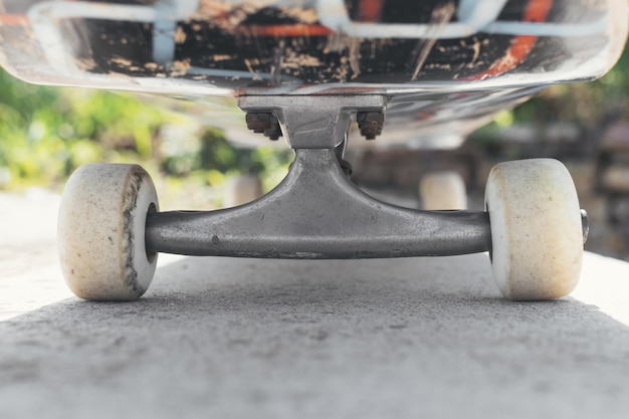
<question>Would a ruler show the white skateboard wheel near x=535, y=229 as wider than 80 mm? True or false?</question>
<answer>false</answer>
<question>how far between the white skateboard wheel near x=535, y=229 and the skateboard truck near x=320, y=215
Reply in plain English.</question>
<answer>It's about 81 mm.</answer>
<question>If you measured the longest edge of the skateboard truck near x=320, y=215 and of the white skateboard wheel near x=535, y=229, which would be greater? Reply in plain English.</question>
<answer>The bigger one is the skateboard truck.</answer>
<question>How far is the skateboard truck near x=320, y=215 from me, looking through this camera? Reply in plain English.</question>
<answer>Approximately 418 mm.</answer>
